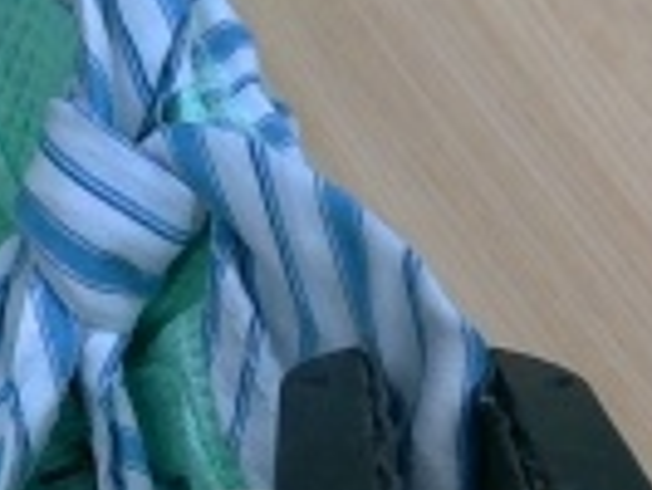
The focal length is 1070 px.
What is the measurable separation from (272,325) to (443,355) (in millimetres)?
16

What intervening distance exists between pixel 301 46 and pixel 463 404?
0.145 meters

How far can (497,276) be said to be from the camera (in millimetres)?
207

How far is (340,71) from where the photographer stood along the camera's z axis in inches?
8.84

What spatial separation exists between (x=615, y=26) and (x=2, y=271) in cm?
18.9

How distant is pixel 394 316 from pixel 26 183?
37 mm

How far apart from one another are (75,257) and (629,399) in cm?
13.1

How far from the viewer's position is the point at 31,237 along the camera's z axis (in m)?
0.100

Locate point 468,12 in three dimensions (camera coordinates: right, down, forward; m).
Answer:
(0.032, -0.051, 0.246)

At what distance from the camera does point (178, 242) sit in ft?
0.328

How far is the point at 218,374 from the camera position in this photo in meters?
0.098

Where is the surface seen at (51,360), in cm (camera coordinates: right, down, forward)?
(-2.6, 1.1, 10.0)

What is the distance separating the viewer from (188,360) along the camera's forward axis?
3.98 inches

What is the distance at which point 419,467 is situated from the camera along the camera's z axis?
9.0 centimetres

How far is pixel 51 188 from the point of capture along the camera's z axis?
9.9cm

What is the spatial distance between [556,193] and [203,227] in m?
0.136

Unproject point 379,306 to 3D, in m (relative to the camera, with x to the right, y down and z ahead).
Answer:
(0.005, 0.005, 0.093)

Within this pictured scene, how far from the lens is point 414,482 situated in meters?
0.090
